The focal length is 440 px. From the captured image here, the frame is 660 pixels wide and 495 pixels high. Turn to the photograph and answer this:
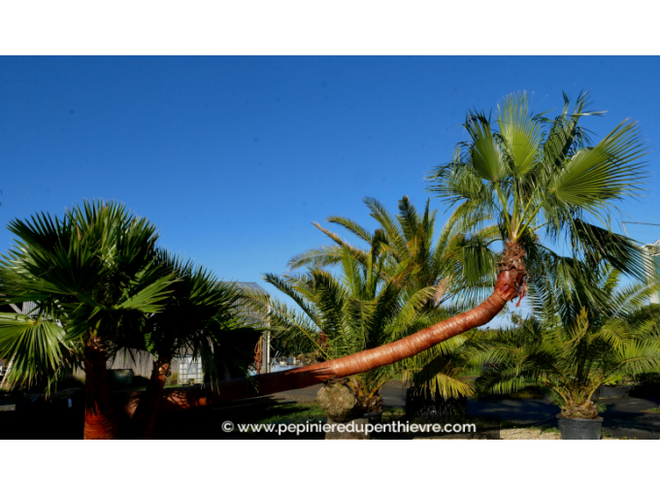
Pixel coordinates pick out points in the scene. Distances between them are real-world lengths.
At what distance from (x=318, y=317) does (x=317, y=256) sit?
461 cm

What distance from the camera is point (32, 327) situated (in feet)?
13.2

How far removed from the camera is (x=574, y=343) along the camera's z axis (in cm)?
719

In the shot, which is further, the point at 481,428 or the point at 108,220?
the point at 481,428

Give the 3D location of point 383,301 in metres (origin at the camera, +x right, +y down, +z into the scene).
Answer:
(0.90, 0.90, 7.38)

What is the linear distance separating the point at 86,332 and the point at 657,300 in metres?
13.0

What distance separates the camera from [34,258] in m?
4.06

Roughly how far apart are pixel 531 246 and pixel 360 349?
3.09 meters

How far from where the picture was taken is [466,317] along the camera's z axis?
5.82 meters

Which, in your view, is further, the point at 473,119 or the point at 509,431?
the point at 509,431

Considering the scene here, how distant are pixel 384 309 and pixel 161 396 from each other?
12.0 ft

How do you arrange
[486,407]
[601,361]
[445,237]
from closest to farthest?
[601,361] < [445,237] < [486,407]

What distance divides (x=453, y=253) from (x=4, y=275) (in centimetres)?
767

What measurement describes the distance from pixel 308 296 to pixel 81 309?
438 centimetres

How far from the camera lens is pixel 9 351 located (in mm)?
3867

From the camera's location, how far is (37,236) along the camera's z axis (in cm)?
428

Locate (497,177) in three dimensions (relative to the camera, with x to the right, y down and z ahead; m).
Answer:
(2.33, -0.98, 6.18)

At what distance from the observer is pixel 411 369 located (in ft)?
25.6

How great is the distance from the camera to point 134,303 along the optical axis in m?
4.14

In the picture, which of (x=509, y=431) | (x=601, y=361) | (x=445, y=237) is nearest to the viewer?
(x=601, y=361)

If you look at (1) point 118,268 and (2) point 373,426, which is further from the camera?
(2) point 373,426

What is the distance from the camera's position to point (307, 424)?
9.71 m

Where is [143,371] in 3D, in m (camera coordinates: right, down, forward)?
(-7.32, 4.85, 17.39)
